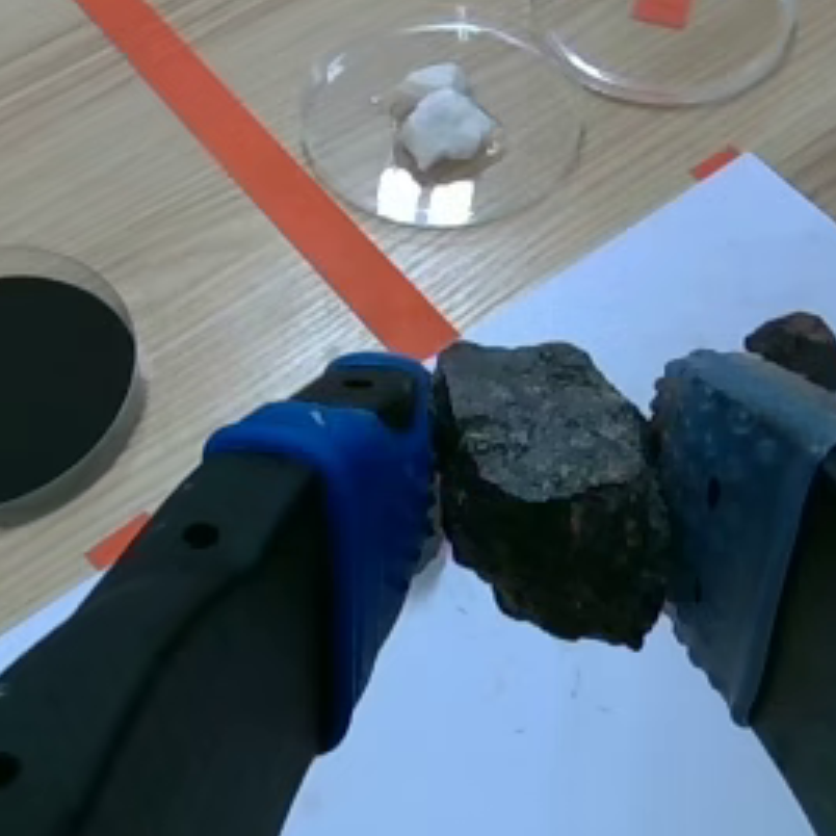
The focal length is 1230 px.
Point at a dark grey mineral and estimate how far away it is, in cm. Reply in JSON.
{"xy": [556, 513], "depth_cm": 12.3}
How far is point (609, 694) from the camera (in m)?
0.30
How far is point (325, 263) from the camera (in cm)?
36.9
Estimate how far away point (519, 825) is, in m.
0.28
